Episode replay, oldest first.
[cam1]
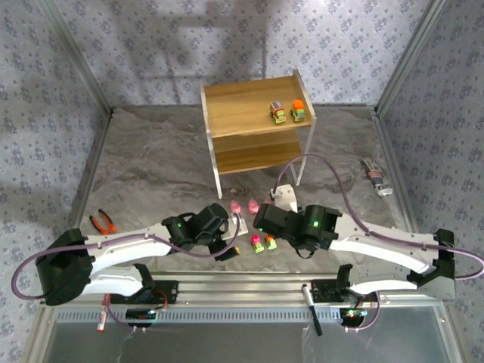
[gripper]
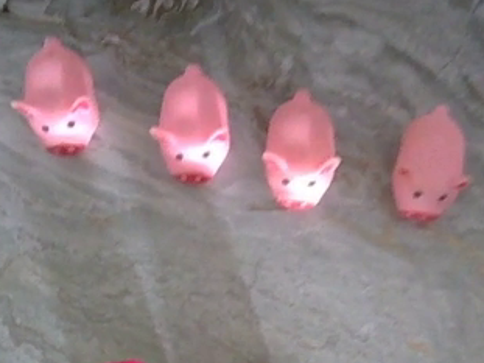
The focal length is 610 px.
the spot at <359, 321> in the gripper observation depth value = 26.5 cm.
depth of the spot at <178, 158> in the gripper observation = 27.1 cm.
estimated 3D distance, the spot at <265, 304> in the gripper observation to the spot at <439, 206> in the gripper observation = 8.9 cm.
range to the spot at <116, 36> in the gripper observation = 31.4 cm.
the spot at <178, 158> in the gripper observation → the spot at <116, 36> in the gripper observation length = 8.1 cm.
